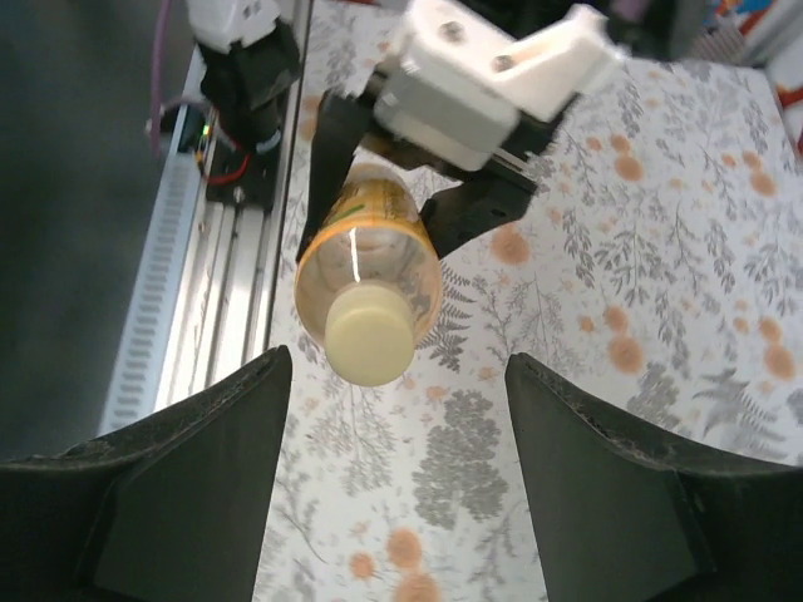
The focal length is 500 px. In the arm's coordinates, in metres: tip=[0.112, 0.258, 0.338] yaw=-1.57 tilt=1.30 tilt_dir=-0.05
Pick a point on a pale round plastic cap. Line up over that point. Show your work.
Pale round plastic cap: at (369, 339)
Going straight down, the gripper lands at: (392, 371)
Gap right in the image ~ -0.009 m
Gap up in the image ~ 0.008 m
Image right, in the arm's axes = (cos(yaw), sin(yaw)) = (cos(-1.57), sin(-1.57)) = (0.001, -1.000)
Image up, in the arm's axes = (-sin(yaw), cos(yaw)) = (1.000, 0.001)
Move = gap right * image right + gap up * image up = -0.009 * (0.001, -1.000) + 0.008 * (1.000, 0.001) = (0.008, 0.009) m
New position = tip + move = (0.112, 0.258) + (0.008, 0.009) = (0.120, 0.267) m
Length of the move = sqrt(0.008**2 + 0.009**2) = 0.012 m
Lined up already (within 0.02 m)? 0.012 < 0.02, so yes
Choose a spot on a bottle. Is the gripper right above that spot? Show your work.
Bottle: at (369, 287)
Going straight down, the gripper lands at: (392, 371)
Gap right in the image ~ -0.009 m
Gap up in the image ~ 0.026 m
Image right, in the arm's axes = (cos(yaw), sin(yaw)) = (cos(-1.57), sin(-1.57)) = (0.001, -1.000)
Image up, in the arm's axes = (-sin(yaw), cos(yaw)) = (1.000, 0.001)
Move = gap right * image right + gap up * image up = -0.009 * (0.001, -1.000) + 0.026 * (1.000, 0.001) = (0.026, 0.009) m
New position = tip + move = (0.112, 0.258) + (0.026, 0.009) = (0.138, 0.267) m
Length of the move = sqrt(0.026**2 + 0.009**2) = 0.028 m
Lined up (within 0.02 m)? 0.028 >= 0.02, so no
